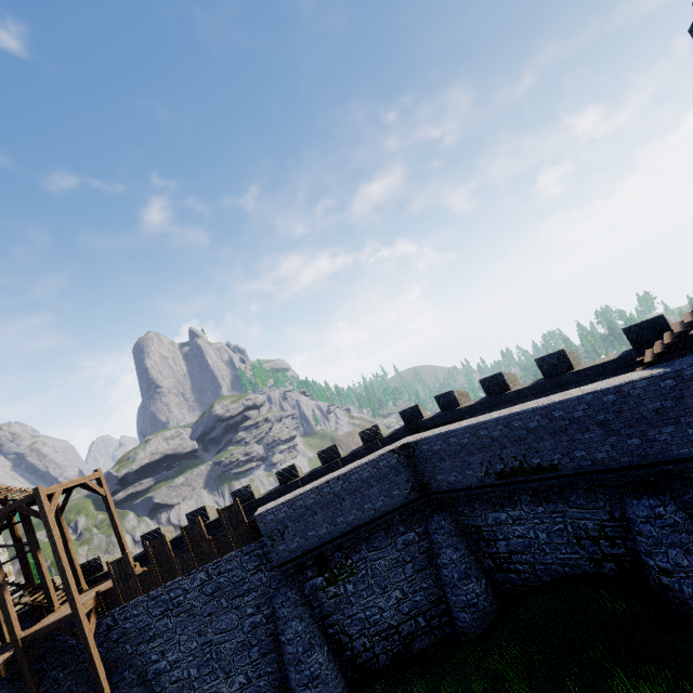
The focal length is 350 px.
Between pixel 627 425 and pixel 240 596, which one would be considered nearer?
pixel 627 425

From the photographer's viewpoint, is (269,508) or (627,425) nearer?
(627,425)

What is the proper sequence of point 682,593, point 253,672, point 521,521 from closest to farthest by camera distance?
point 682,593
point 521,521
point 253,672

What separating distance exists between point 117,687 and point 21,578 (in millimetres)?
74234

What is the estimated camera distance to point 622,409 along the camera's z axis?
11.0 m

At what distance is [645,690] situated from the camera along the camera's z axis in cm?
896

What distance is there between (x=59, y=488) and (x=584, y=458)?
78.1 ft

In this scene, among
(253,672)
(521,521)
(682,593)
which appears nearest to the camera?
(682,593)

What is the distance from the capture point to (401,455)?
17109 millimetres

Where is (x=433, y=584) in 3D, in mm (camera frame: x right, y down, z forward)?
(4222, 11511, 16781)

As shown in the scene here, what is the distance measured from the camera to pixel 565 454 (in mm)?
12359

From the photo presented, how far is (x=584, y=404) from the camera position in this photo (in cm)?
1166

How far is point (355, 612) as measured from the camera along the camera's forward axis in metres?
16.8

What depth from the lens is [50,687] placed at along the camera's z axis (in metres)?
16.2

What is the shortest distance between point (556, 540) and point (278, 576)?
12625 mm

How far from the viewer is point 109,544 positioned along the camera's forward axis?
73.4m

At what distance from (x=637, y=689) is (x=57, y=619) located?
22.3 m

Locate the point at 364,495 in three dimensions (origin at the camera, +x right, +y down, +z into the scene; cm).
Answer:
(87, 728, 1694)

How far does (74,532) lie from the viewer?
7819 centimetres

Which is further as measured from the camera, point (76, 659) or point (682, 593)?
point (76, 659)

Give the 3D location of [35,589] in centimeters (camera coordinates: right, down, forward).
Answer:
(-1759, 1374, 1958)

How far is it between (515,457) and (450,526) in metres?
5.25

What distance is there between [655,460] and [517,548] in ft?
23.0
